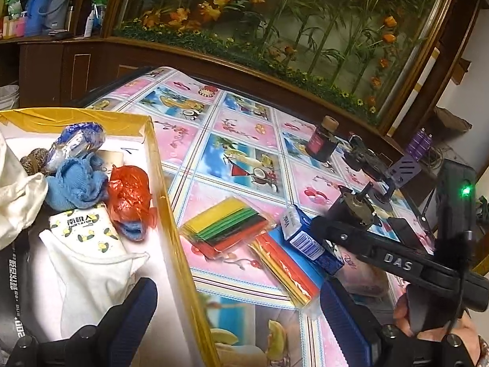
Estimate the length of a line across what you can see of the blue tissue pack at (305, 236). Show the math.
True size ≈ 8.1 cm
Edge pixels: (281, 215), (340, 268)
Size in pixels = √((340 - 281)² + (268 - 215)²) = 79 px
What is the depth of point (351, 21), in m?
0.97
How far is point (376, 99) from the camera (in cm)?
126.3
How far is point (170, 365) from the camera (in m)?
0.14
